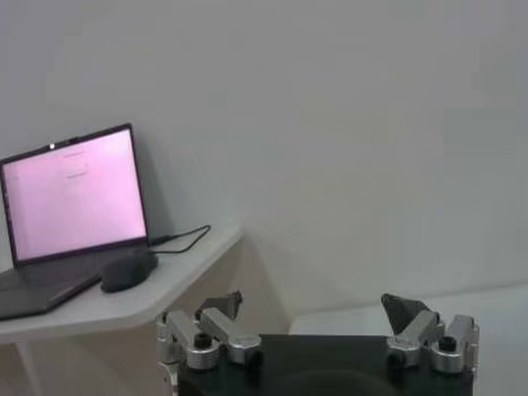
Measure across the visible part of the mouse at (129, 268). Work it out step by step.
Physical size ~ 8.8 cm
Endpoints: (101, 284), (156, 255)
Apparent size = sqrt((156 - 101)**2 + (284 - 255)**2) = 62 px
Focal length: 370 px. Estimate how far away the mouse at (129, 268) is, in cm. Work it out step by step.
Distance = focal length * physical size / apparent size = 370 * 8.8 / 62 = 52.5 cm
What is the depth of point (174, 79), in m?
0.713
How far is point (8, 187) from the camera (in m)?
0.811
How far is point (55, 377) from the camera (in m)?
0.929
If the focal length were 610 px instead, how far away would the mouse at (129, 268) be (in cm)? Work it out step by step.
Distance = focal length * physical size / apparent size = 610 * 8.8 / 62 = 86.6 cm
